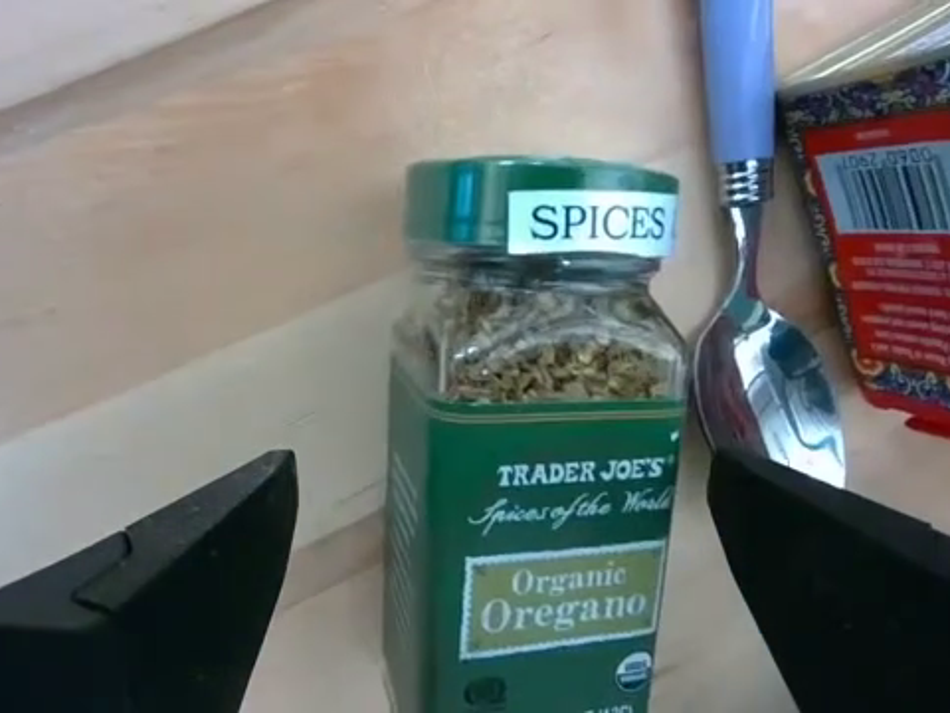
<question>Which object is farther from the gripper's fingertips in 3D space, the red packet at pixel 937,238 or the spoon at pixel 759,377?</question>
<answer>the red packet</answer>
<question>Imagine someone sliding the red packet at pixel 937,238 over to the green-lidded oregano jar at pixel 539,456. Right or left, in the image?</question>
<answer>left</answer>
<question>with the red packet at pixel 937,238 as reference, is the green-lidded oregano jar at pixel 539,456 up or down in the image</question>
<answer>down</answer>
